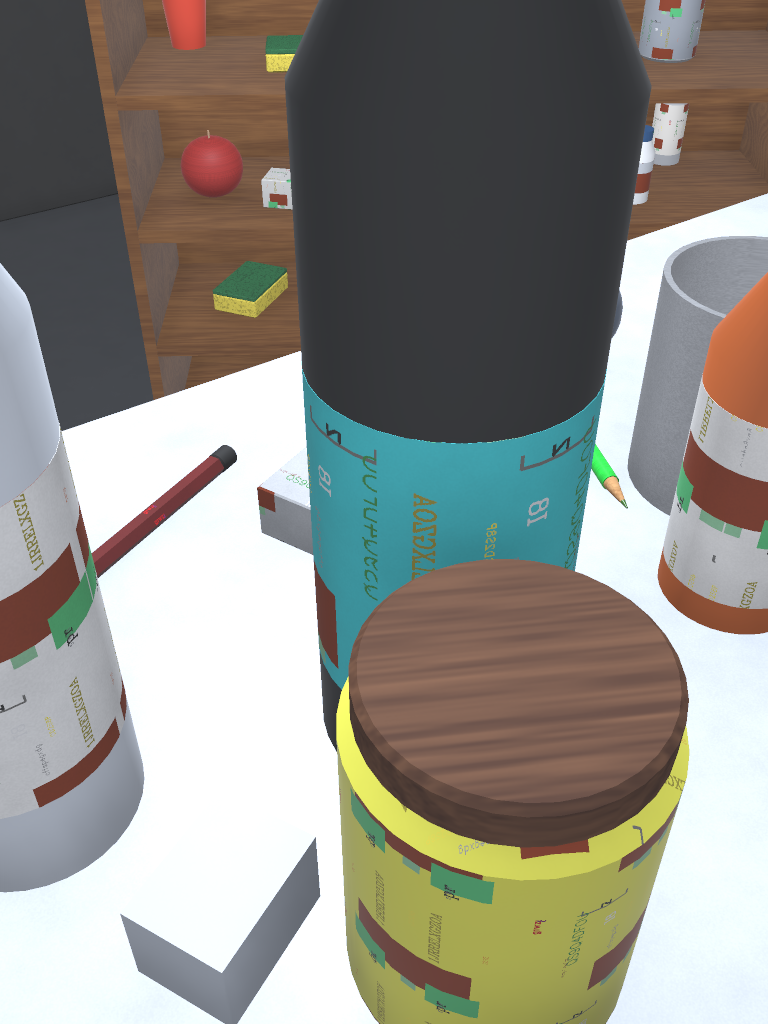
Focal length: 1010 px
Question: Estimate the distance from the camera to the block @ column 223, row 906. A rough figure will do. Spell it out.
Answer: twenty-nine centimetres

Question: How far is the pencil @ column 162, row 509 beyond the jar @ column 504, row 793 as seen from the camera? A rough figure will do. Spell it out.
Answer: twenty-six centimetres

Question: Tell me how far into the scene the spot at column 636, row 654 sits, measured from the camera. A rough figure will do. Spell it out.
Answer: twenty-four centimetres

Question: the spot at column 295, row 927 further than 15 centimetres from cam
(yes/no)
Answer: yes

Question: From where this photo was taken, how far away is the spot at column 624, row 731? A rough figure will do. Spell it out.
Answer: twenty-two centimetres

